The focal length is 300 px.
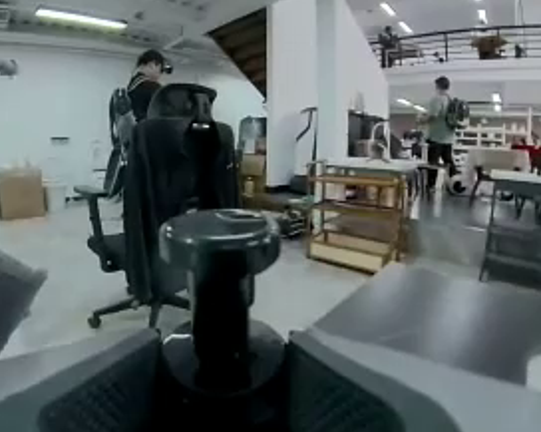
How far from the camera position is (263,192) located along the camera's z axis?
3.701 m

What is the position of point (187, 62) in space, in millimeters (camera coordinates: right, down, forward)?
(-1355, -2610, 4567)

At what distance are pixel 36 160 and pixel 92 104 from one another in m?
1.219

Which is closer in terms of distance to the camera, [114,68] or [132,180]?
[132,180]

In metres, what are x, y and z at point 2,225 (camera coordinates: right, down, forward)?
(-3.201, 0.191, 2.785)

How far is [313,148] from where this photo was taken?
11.389ft

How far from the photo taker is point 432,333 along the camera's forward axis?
0.890 ft

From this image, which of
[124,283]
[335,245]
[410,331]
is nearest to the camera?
[410,331]

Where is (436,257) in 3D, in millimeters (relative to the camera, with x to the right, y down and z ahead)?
(1401, 363, 2441)

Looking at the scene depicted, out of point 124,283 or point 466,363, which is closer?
point 466,363

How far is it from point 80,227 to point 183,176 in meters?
2.611

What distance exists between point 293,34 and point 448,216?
268.0cm

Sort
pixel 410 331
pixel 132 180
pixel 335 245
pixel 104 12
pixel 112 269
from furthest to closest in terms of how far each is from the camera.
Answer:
pixel 104 12, pixel 335 245, pixel 112 269, pixel 132 180, pixel 410 331

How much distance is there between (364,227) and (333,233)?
34.0cm

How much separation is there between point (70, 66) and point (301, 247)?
13.688 ft

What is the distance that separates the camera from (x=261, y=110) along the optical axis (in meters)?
5.965

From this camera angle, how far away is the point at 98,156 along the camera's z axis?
4.182 m

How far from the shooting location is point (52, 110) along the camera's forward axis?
353.2 cm

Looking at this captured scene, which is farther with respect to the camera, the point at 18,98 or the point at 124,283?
the point at 18,98

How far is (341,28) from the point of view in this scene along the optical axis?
2578 mm

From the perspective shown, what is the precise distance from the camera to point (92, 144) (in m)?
4.078

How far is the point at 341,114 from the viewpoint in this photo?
108.31 inches

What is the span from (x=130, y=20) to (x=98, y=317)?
149.25 inches
